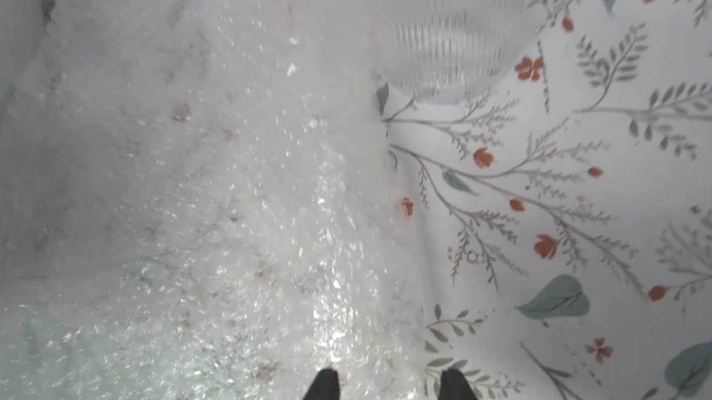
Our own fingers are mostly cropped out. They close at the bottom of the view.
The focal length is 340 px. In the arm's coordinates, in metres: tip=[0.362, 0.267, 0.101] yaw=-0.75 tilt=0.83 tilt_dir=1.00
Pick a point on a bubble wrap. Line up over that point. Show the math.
Bubble wrap: pixel (195, 254)
Going straight down, the gripper lands at: (421, 363)
Gap right in the image ≈ -0.140 m
Gap up in the image ≈ 0.054 m
Image right, in the arm's axes = (cos(yaw), sin(yaw)) = (cos(-0.75), sin(-0.75)) = (0.732, -0.682)
Image up, in the arm's axes = (-sin(yaw), cos(yaw)) = (0.682, 0.732)
Move = gap right × image right + gap up × image up = -0.140 × (0.732, -0.682) + 0.054 × (0.682, 0.732) = (-0.066, 0.135) m
Goal = tip + move = (0.362, 0.267) + (-0.066, 0.135) = (0.296, 0.402) m
Length of the move = √((-0.066)² + 0.135²) = 0.150 m
Lined up before moving (within 0.02 m)? 0.150 ≥ 0.02, so no
